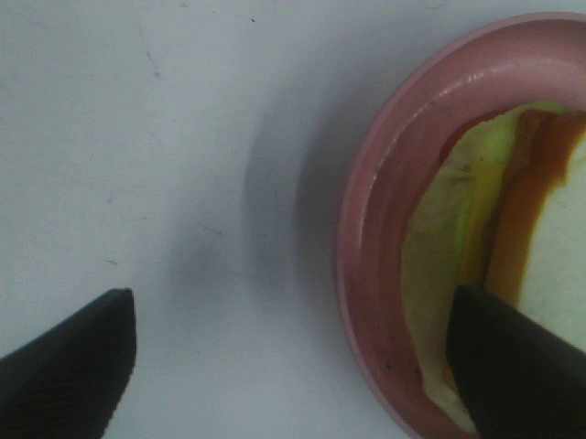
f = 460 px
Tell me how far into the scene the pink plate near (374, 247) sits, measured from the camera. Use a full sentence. The depth of the pink plate near (374, 247) is 20.3 cm.
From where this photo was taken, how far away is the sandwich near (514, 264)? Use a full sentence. From the look of it, the sandwich near (514, 264) is 17.3 cm from the camera.
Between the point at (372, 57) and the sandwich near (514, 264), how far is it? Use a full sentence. The real-world distance between the sandwich near (514, 264) and the point at (372, 57) is approximately 10.6 cm.
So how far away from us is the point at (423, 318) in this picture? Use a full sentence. Along the camera's viewing axis, the point at (423, 318) is 19.6 cm out.
